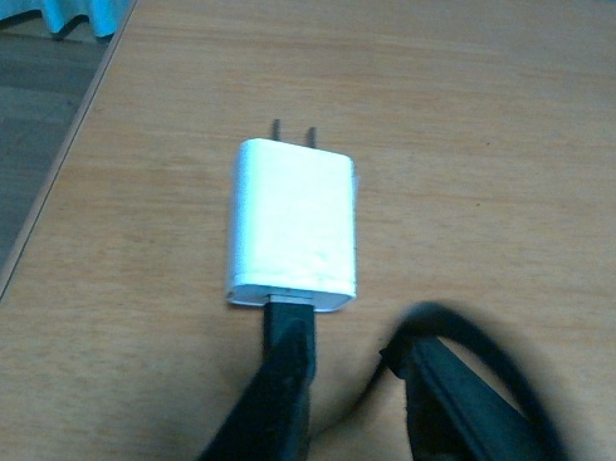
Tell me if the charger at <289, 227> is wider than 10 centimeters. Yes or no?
no

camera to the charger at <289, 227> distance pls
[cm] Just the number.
15.7

